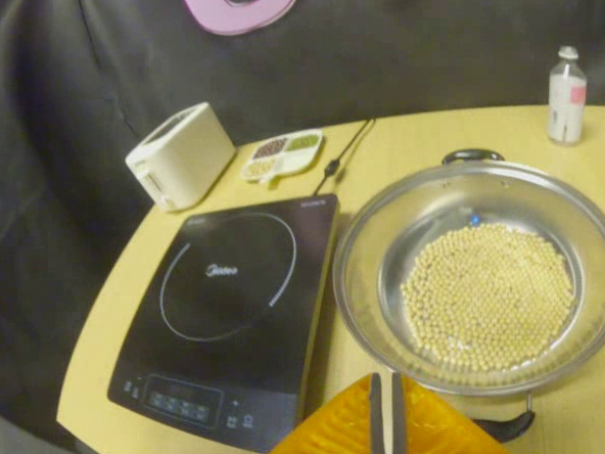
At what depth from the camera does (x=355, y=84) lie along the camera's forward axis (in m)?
0.603

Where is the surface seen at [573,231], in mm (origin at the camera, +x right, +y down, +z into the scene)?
(276, 1, 253)

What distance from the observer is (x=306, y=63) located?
0.591m

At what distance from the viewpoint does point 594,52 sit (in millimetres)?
361

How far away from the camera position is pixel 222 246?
0.421 m

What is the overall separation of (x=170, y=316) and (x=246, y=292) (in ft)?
0.357

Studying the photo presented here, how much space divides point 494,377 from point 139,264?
0.584 m

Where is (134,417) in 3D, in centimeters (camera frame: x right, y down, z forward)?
(-24.3, 26.6, 32.0)

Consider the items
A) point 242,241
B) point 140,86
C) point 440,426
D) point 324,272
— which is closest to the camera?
point 440,426

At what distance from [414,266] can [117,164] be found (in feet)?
2.507

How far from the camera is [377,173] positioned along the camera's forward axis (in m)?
0.510

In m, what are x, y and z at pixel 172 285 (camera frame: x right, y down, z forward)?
(-0.173, 0.081, 0.399)

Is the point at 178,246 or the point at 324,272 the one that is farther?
the point at 178,246

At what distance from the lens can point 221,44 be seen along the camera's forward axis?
1.864 feet

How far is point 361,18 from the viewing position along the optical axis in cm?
48.9

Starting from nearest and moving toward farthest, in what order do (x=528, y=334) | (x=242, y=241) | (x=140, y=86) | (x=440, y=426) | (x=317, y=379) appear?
(x=440, y=426), (x=528, y=334), (x=317, y=379), (x=242, y=241), (x=140, y=86)

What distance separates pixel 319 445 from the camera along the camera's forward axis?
8.2 centimetres

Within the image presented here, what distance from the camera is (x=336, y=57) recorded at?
0.566m

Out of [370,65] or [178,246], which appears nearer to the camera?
[178,246]

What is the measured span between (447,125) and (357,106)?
7.65 inches

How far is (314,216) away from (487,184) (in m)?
0.211

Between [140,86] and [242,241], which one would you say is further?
[140,86]

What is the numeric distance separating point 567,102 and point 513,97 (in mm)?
199
